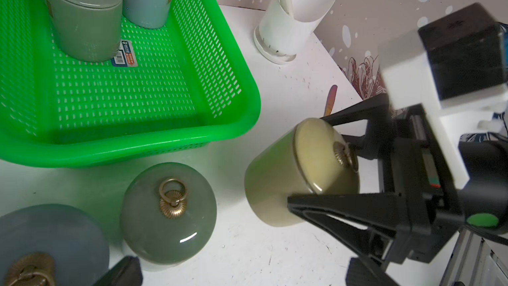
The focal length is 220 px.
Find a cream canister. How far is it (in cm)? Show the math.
Pixel: (279, 184)
Edge pixels: (247, 199), (348, 147)
Size in the image = √((348 - 247)² + (199 - 147)²) = 114 px
Actual size ≈ 10.5 cm
Distance = focal length · actual size / size in the image = 220 · 10.5 / 114 = 20.3 cm
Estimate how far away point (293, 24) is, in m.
0.45
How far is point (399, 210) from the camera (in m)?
0.13
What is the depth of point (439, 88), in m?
0.11
